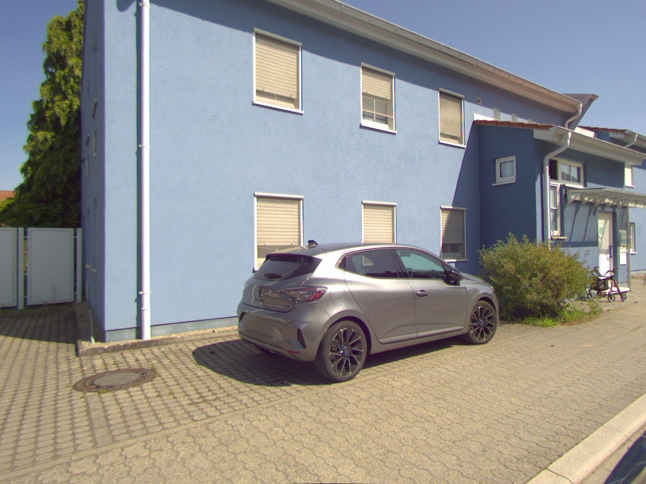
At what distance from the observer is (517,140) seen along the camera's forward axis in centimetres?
956

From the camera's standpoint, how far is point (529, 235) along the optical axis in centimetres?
919

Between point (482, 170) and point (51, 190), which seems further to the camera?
point (51, 190)

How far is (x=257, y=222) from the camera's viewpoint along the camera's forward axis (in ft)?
22.8

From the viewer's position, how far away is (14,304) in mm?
9598

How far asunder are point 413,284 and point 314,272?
1.34 m

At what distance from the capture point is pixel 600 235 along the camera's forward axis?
10.7 meters

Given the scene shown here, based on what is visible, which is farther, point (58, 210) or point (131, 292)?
point (58, 210)

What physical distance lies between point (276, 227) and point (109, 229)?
8.56ft

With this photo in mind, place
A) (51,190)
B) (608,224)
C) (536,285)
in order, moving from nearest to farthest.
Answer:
(536,285) < (608,224) < (51,190)

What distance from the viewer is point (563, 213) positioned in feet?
32.1

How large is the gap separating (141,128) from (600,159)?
1131 cm

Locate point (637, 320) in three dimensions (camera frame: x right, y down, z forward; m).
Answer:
(5.73, 1.38, 7.19)

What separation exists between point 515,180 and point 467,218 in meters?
1.40

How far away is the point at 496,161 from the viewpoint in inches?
392

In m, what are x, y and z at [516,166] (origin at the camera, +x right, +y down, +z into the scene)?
(4.67, -1.75, 9.57)

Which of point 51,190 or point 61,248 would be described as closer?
point 61,248

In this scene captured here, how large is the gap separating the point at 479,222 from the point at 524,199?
1.22m

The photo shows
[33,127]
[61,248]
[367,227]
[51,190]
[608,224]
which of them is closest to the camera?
[367,227]

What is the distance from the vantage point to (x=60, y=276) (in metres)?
10.1

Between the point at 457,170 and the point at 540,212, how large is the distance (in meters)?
2.10

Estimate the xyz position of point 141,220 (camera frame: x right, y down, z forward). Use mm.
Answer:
(-2649, -300, 5900)

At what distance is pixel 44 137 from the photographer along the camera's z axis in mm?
13052
